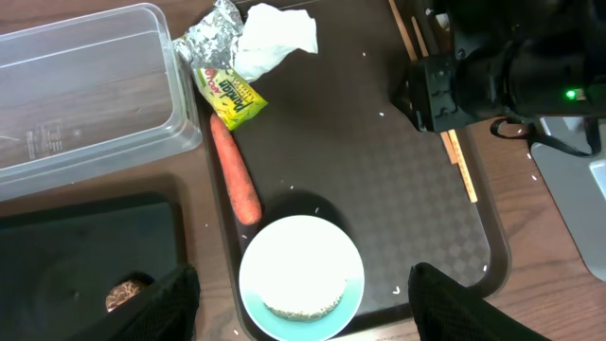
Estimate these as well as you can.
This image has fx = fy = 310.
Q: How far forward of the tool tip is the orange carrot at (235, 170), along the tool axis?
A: For the fingertips to be even with the orange carrot at (235, 170), the arm must advance 231 millimetres.
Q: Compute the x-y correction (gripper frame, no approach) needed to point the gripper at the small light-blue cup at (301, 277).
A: The alignment correction needed for the small light-blue cup at (301, 277) in the end effector's frame is 4 millimetres to the left and 172 millimetres down.
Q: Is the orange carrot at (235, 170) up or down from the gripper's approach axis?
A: For pointing at the orange carrot at (235, 170), the required vertical shift in the gripper's frame is down.
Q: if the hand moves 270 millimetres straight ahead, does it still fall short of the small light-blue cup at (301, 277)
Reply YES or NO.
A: NO.
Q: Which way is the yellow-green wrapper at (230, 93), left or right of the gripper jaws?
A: The yellow-green wrapper at (230, 93) lies to the gripper's left.
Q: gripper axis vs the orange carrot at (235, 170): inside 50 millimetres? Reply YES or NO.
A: NO.
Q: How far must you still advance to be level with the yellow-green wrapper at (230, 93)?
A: The approach depth from the fingertips to the yellow-green wrapper at (230, 93) is about 298 millimetres.
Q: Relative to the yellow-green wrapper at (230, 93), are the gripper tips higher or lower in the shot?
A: In the shot, the gripper tips appear lower than the yellow-green wrapper at (230, 93).
